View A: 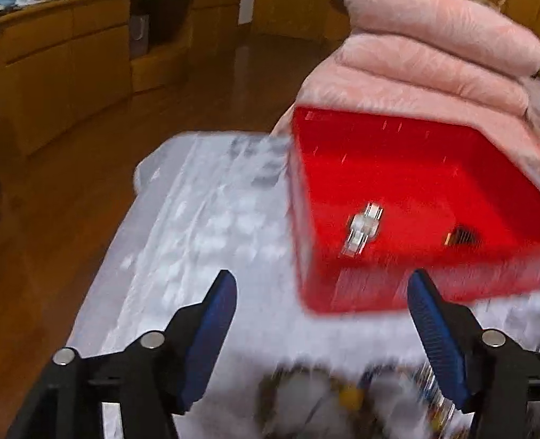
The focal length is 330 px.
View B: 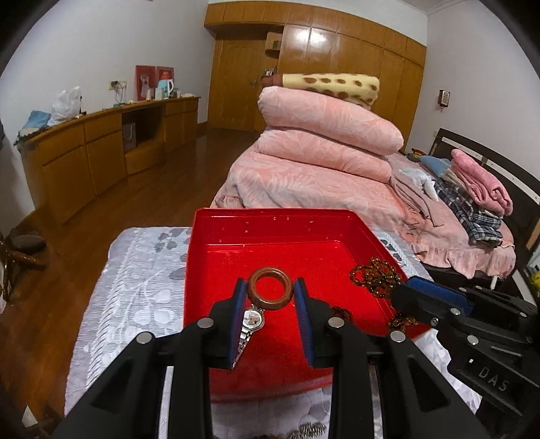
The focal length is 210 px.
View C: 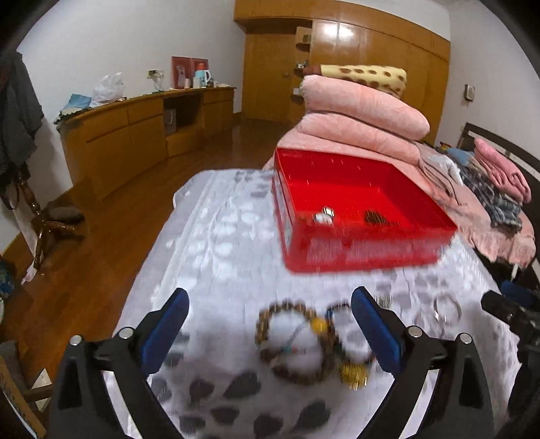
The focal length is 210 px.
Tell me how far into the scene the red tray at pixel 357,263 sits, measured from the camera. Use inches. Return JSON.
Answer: {"answer_in": 8}
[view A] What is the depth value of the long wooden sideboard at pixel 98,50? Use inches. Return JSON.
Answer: {"answer_in": 50}
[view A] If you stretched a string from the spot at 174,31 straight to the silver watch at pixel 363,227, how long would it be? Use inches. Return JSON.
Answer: {"answer_in": 86}
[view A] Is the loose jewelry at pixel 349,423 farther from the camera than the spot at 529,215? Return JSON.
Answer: {"answer": false}
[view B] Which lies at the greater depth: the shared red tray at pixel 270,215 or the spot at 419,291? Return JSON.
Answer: {"answer": "shared red tray at pixel 270,215"}
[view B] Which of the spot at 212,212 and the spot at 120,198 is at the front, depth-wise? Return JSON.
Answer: {"answer": "spot at 212,212"}
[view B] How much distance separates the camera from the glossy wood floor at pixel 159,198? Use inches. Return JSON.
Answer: {"answer_in": 50}
